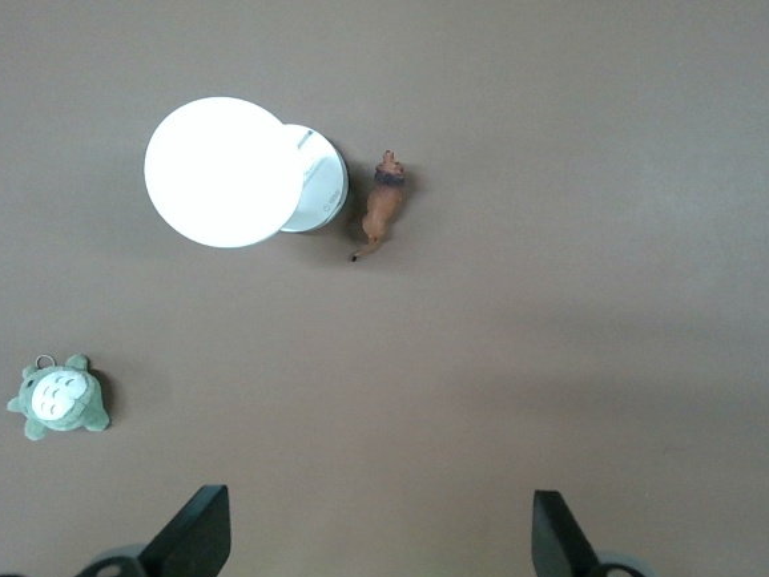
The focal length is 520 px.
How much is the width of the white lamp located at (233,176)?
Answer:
111 millimeters
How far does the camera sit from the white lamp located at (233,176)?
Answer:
392 millimeters
